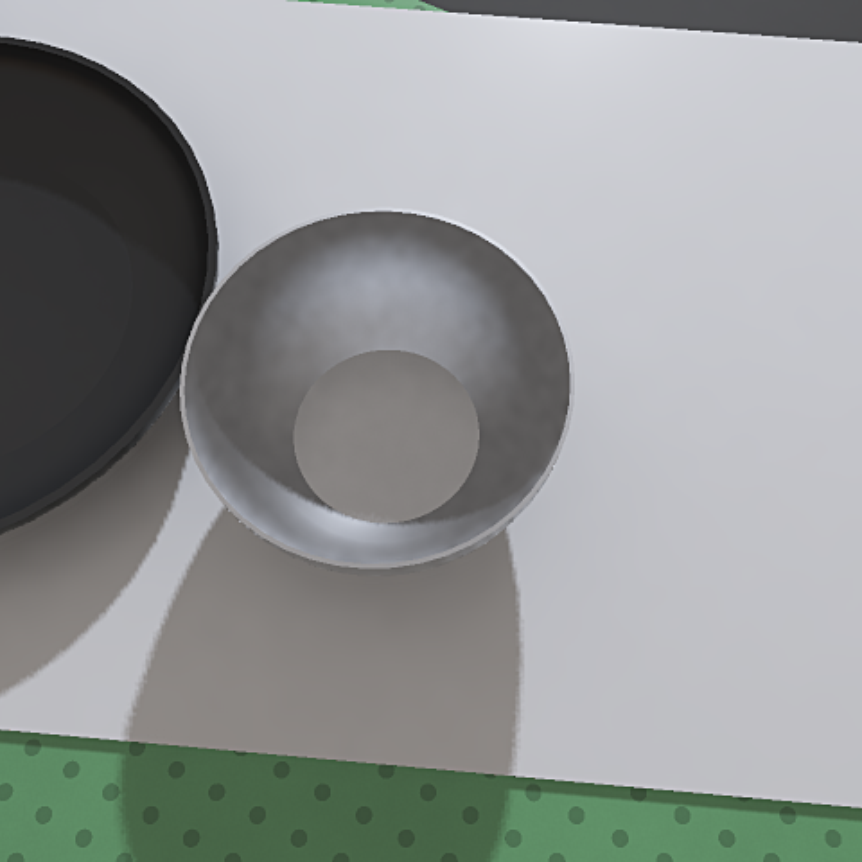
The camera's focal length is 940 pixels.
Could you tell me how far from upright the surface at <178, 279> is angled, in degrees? Roughly 64°
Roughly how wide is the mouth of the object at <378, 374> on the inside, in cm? Roughly 9.8 cm
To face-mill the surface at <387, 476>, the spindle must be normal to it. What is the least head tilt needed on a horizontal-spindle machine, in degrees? Roughly 90°
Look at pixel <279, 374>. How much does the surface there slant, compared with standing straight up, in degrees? Roughly 44°
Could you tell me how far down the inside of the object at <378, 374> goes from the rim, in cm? Roughly 4.2 cm
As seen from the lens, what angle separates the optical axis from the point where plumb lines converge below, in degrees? Roughly 21°
